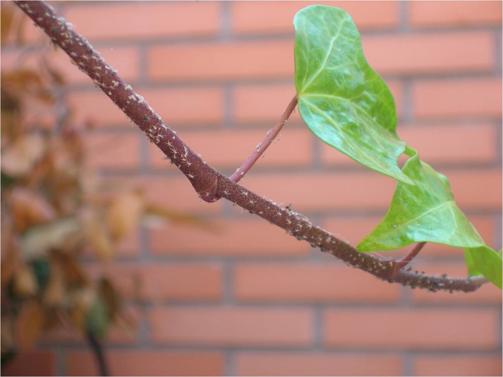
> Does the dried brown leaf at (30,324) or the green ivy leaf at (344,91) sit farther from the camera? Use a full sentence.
Of the dried brown leaf at (30,324) and the green ivy leaf at (344,91), the one sitting further away is the dried brown leaf.
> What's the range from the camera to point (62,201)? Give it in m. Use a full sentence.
The camera sees point (62,201) at a depth of 0.471 m.
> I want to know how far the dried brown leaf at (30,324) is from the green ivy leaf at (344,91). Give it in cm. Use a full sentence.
The straight-line distance between the dried brown leaf at (30,324) and the green ivy leaf at (344,91) is 27.7 cm.
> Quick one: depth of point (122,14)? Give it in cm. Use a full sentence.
The range from the camera to point (122,14) is 47.8 cm.
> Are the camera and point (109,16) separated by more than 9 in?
yes
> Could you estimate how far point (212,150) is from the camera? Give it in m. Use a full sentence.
From the viewpoint of this photo, point (212,150) is 0.507 m away.
